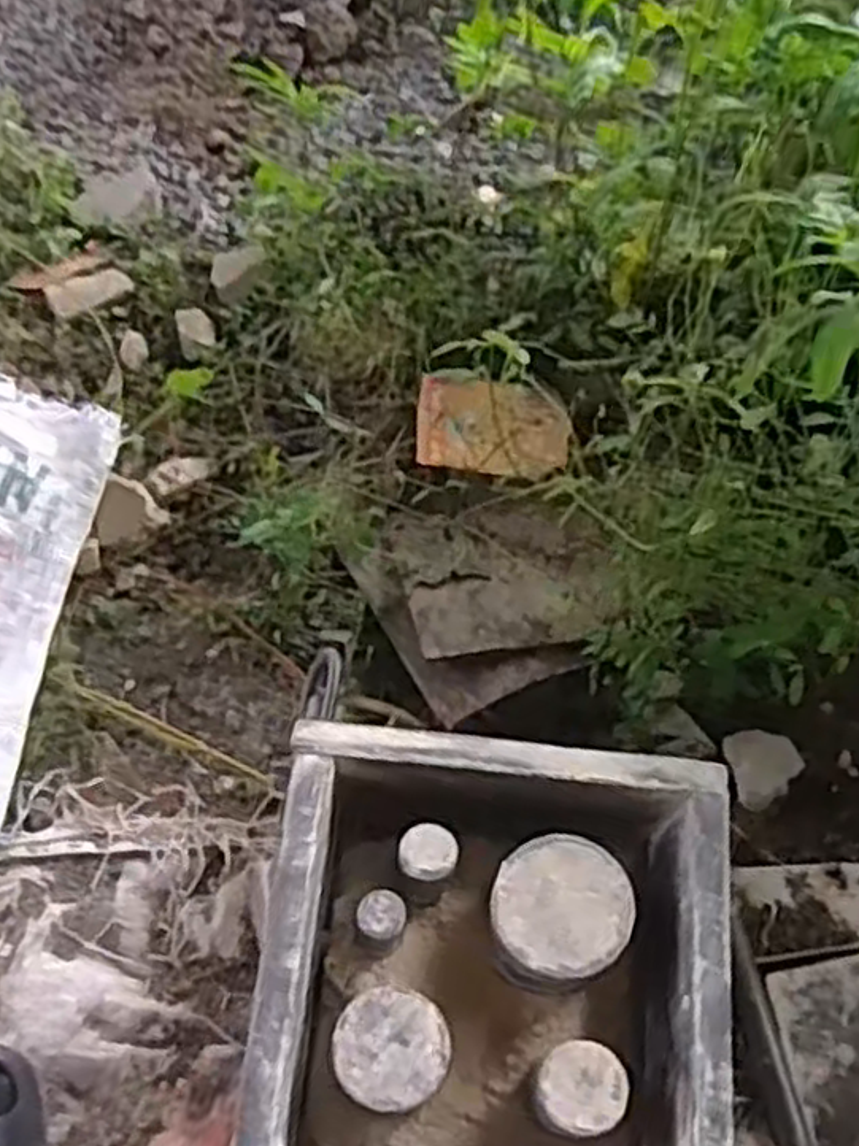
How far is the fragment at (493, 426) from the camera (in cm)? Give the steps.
Edge pixels: (416, 414), (572, 439)
Actual size ≈ 11.7 cm
Size in pixels = √((572 - 416)² + (439 - 414)²) = 158 px
Focal length ≈ 1060 px
Distance from the camera = focal length × actual size / size in pixels = 1060 × 11.7 / 158 = 78.5 cm
